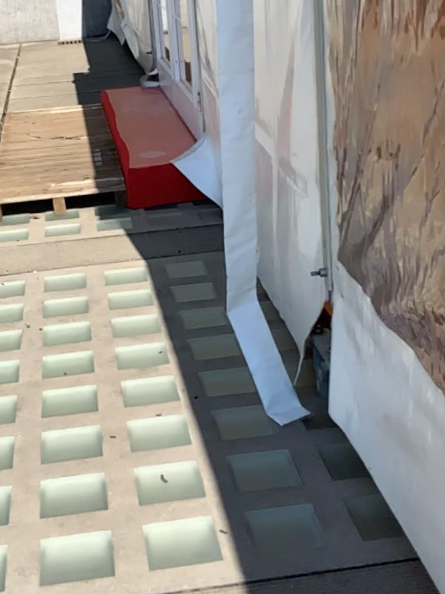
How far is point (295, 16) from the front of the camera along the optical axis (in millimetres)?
2766

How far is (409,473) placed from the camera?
230 centimetres

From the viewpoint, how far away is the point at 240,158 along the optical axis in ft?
9.72

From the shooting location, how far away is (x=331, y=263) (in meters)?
2.93

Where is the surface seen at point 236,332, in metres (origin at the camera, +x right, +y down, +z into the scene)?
(0.04, 0.11, 3.16)

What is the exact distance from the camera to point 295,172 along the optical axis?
2920 millimetres

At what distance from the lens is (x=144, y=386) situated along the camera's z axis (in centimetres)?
331

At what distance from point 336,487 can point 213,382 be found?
68cm

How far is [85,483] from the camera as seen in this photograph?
2.81 m

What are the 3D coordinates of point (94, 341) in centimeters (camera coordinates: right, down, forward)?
(-48, 17, 367)

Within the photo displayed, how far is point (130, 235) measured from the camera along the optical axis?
477 centimetres

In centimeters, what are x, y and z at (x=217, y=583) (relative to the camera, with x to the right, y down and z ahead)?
(-1, 67, 240)

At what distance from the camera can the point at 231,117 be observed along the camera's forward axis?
9.57ft
